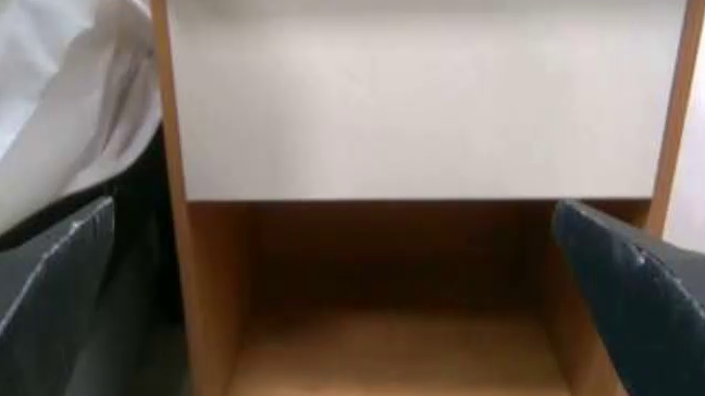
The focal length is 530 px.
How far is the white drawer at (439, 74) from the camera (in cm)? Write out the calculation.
Actual size ~ 34.9 cm
Edges: (176, 89), (674, 61)
Size in the image = sqrt((674 - 176)**2 + (89 - 61)**2) = 499 px
Distance = focal length * actual size / size in the image = 530 * 34.9 / 499 = 37.1 cm
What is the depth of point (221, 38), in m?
0.388
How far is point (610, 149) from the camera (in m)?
0.378
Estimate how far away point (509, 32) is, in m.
0.358
